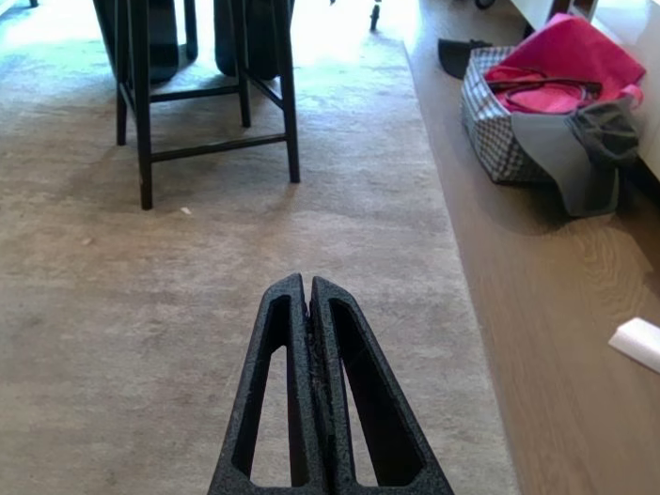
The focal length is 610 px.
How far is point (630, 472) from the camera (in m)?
0.935
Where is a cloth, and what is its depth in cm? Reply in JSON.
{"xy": [569, 60], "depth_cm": 165.0}
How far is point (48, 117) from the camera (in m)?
1.867
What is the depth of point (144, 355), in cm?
112.1
